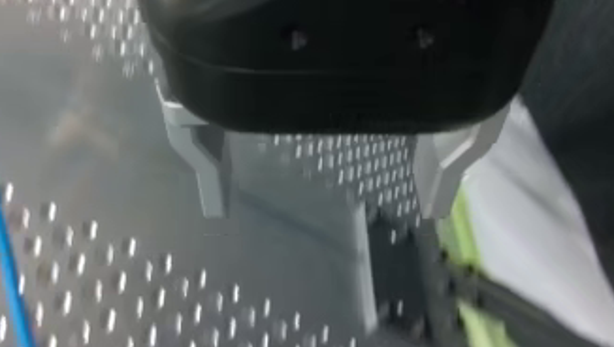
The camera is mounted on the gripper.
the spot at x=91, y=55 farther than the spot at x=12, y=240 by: 102 mm
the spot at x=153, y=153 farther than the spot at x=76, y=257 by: 70 mm
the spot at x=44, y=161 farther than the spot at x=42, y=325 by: 48 mm
